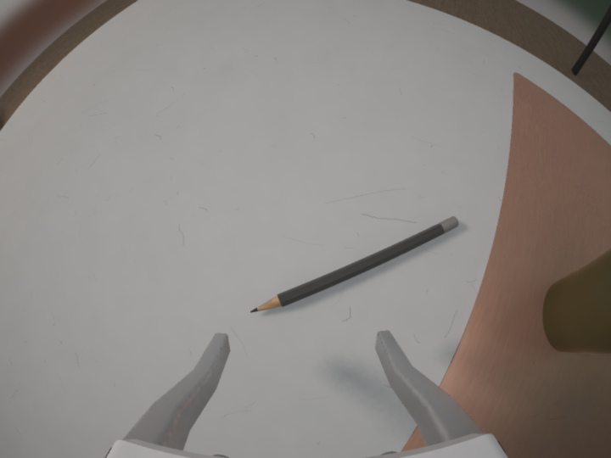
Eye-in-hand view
**Question:** vertical offset, wrist-cam image, gripper line to the pencil at x=359, y=266
**Answer:** 21 millimetres up

**Question:** how far do I still have to push forward to be even with the pencil at x=359, y=266
**Answer:** 45 millimetres

**Question:** Does the end effector need a leftward or rightward shift to align with the pencil at x=359, y=266?
**Answer:** right

**Question:** Does the spot at pixel x=354, y=170 lie closer than 60 millimetres to the tips of the claw?
**Answer:** no

